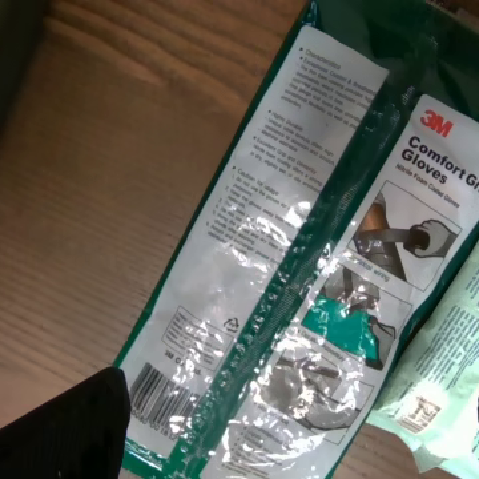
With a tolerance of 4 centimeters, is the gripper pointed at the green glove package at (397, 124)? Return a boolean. false
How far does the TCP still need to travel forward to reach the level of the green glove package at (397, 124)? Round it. Counting only the direction the gripper points, the green glove package at (397, 124) is ahead of the jaw tips by 6 inches.
